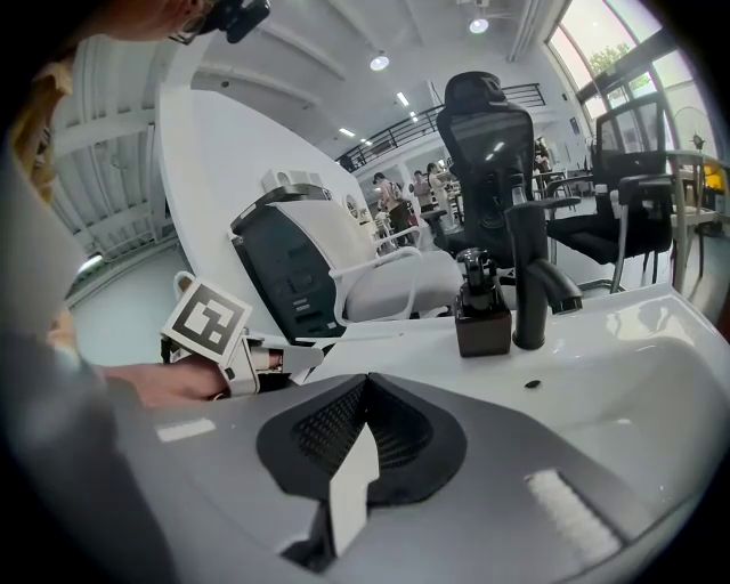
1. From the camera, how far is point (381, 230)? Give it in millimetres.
Around 3989 millimetres
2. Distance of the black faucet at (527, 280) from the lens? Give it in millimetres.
Around 148 millimetres
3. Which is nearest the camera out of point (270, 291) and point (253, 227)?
Point (253, 227)
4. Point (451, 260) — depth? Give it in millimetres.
Around 645 millimetres
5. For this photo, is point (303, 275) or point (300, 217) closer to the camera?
Point (300, 217)
